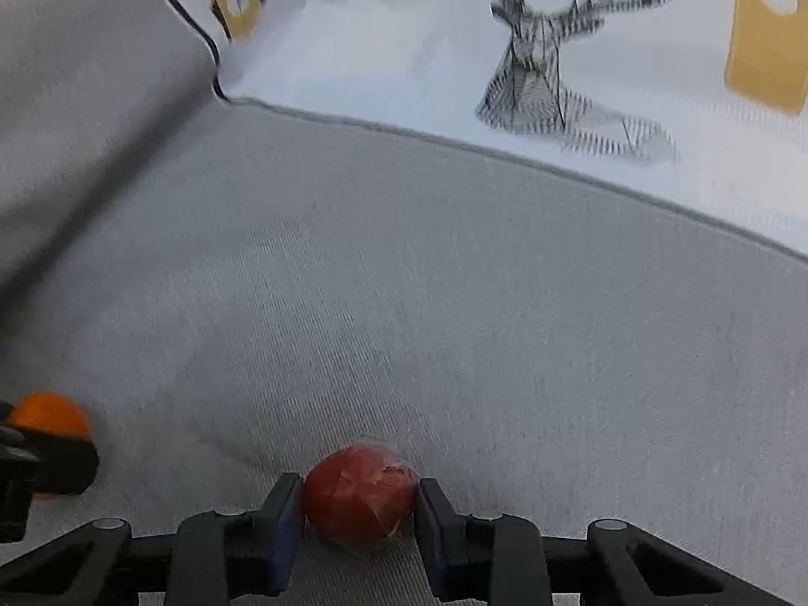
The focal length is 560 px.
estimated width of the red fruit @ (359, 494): 29 mm
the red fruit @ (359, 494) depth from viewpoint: 136 mm
